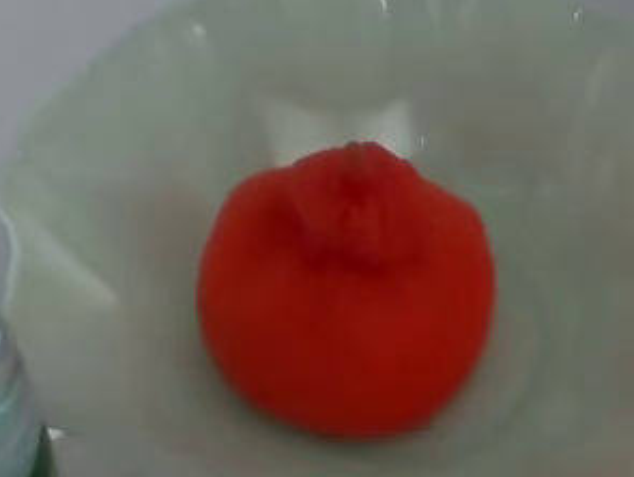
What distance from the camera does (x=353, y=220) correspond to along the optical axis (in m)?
0.334

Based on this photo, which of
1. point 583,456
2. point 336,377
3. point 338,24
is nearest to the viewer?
point 336,377

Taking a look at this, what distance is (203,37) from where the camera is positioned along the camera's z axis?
0.408m

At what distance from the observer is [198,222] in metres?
0.402

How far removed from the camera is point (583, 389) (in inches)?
14.94

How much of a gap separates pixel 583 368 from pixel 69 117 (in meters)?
0.168

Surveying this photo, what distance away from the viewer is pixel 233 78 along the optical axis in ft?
1.335

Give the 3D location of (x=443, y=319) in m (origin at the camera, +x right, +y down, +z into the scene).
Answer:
(0.033, 0.021, 0.343)

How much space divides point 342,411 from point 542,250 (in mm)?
101

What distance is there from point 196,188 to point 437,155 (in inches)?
3.06

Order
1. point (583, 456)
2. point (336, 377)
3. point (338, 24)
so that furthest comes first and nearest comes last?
1. point (338, 24)
2. point (583, 456)
3. point (336, 377)

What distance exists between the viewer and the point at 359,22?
16.28 inches

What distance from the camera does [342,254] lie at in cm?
33.2

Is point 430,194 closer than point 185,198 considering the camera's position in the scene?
Yes

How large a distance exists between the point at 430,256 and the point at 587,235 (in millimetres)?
75

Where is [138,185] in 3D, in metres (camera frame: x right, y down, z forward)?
(-0.052, -0.016, 0.393)

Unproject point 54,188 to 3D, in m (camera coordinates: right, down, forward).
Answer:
(-0.073, -0.014, 0.377)

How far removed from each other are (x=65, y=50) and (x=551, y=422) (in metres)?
0.224

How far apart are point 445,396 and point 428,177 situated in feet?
0.310

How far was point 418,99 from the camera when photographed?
41.6 centimetres

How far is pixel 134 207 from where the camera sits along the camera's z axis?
391 mm

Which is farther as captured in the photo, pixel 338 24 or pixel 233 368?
pixel 338 24
